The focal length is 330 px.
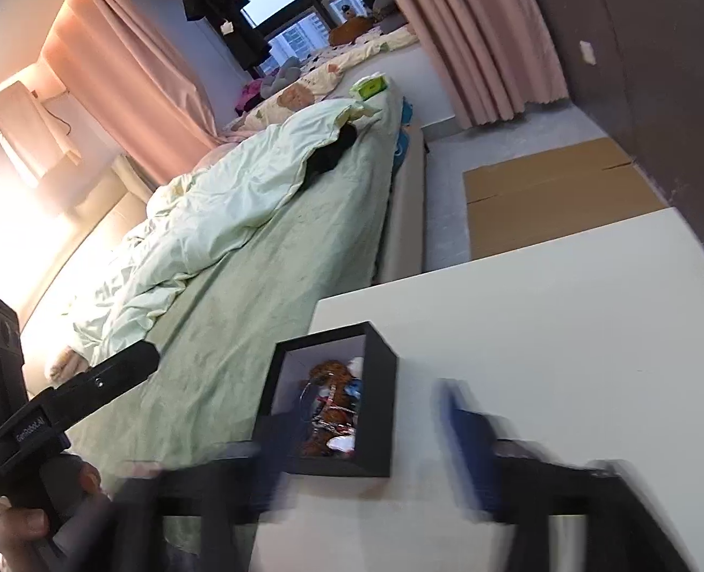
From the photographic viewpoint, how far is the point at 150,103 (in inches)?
64.76

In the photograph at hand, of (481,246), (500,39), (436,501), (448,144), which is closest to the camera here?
(436,501)

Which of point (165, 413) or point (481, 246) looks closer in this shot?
point (165, 413)

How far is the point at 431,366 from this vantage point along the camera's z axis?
0.284 m

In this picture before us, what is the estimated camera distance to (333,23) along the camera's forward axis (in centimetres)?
200.3

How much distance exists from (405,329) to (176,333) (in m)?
0.554

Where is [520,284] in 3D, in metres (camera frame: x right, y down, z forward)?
(0.159, -0.003, 0.285)

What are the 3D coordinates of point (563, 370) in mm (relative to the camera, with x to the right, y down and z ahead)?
(161, 64, 210)

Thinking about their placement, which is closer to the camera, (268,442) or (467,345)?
(268,442)

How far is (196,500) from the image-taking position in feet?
0.181

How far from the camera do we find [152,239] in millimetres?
1187

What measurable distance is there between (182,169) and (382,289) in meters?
2.244

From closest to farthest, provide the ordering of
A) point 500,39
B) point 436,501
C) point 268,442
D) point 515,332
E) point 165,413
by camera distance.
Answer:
point 268,442, point 436,501, point 515,332, point 165,413, point 500,39

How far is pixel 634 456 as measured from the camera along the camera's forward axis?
0.442 feet

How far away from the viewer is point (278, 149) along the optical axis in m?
0.859

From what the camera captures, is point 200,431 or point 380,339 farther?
point 200,431

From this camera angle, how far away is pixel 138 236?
52.25 inches

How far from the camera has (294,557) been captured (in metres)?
0.214

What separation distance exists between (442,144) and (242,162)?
3.410 feet

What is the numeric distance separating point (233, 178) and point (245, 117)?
3.141ft

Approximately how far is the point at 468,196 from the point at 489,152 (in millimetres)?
346

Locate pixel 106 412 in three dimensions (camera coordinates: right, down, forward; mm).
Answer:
(-672, 325, 658)

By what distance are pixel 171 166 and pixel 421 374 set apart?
2.424 meters
